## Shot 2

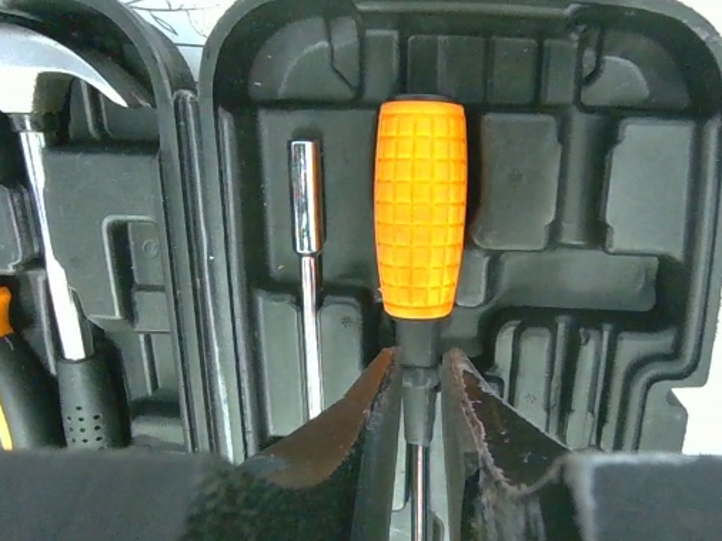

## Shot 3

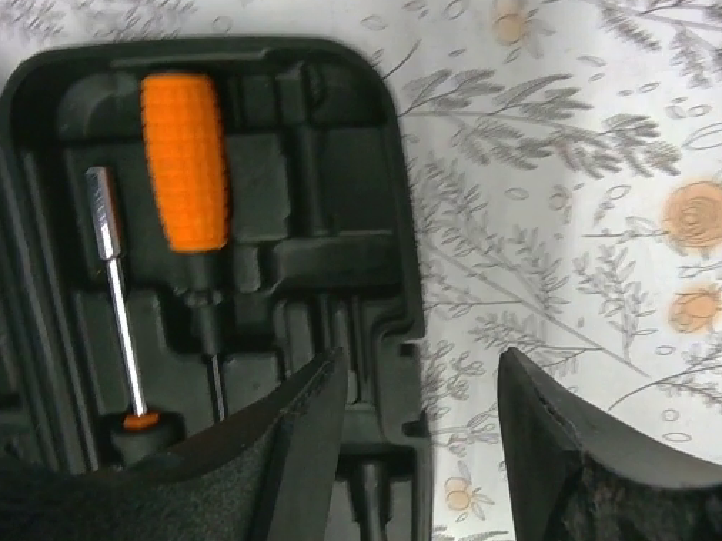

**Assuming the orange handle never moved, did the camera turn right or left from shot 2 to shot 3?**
right

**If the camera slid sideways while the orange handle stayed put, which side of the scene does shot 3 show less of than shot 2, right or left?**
left

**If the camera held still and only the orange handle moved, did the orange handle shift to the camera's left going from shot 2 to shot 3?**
yes

